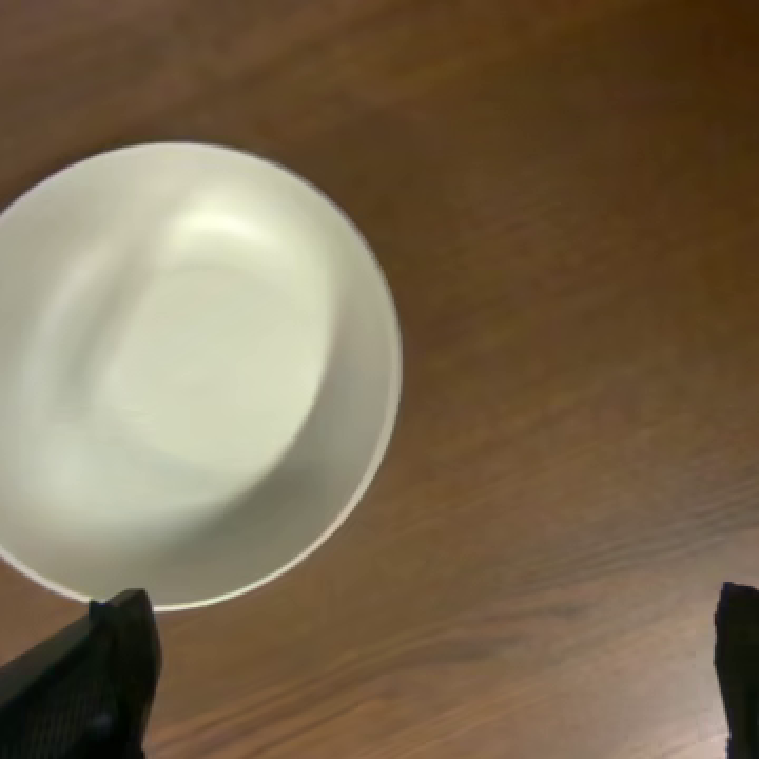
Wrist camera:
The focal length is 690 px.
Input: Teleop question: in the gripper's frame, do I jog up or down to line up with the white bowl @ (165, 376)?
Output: down
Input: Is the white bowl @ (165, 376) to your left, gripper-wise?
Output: yep
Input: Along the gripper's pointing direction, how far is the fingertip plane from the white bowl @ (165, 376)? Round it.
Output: 24 centimeters
